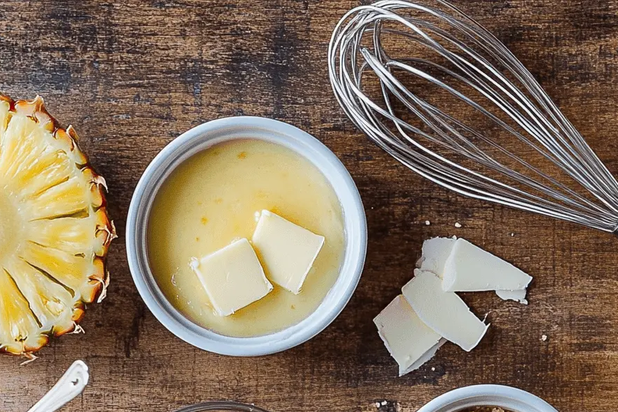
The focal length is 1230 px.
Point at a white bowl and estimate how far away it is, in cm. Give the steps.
Position in the image: (207, 141)
Opposite edges: (129, 210), (363, 256)
Apparent size = √((363 - 129)² + (256 - 210)²) = 238 px
Physical size ≈ 10.1 cm
Distance from the camera = focal length × physical size / apparent size = 1230 × 10.1 / 238 = 52.2 cm
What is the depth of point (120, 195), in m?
0.539
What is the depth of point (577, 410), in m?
0.545
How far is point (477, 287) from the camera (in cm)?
53.9
